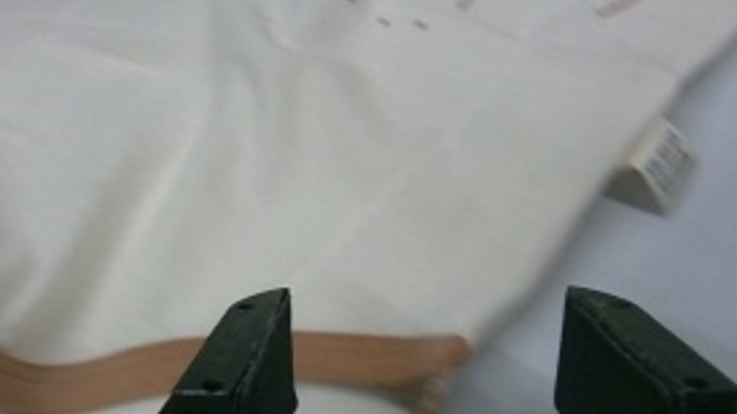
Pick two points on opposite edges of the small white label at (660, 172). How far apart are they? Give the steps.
Real size ≈ 1.6 cm
Opposite edges: (631, 155), (684, 187)
Size in pixels = √((684 - 631)² + (187 - 155)²) = 62 px
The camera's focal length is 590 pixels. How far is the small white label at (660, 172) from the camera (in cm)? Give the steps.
Depth = focal length · real size / size in pixels = 590 · 1.6 / 62 = 15.2 cm
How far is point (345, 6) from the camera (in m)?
0.213
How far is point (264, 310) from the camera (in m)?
0.089
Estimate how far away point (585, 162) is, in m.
0.156
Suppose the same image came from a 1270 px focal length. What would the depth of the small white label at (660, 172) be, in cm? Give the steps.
Depth = focal length · real size / size in pixels = 1270 · 1.6 / 62 = 32.8 cm
